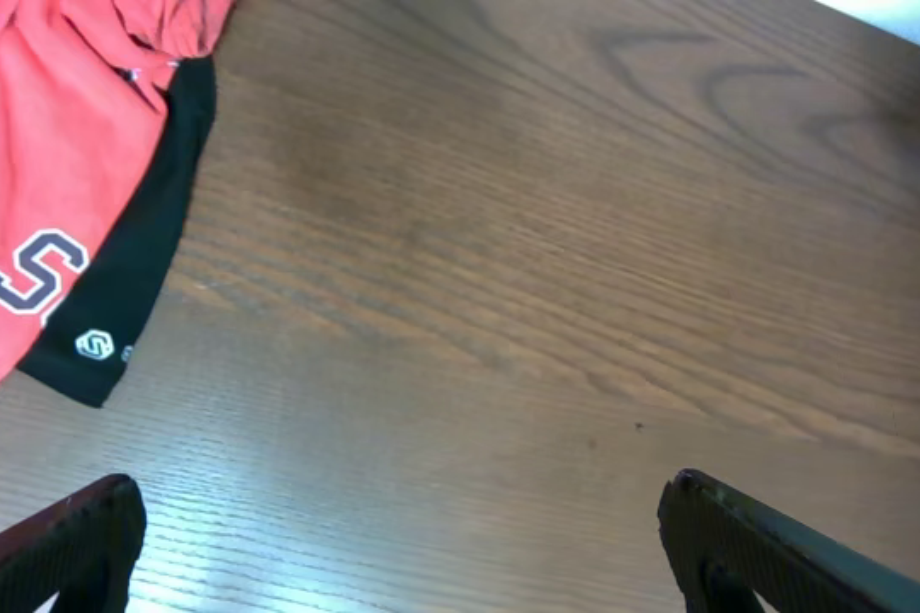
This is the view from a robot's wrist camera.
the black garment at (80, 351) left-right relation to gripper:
left
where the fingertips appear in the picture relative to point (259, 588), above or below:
above
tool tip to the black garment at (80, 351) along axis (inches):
7.7
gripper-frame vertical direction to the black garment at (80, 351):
down
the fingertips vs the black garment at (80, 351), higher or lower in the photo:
lower
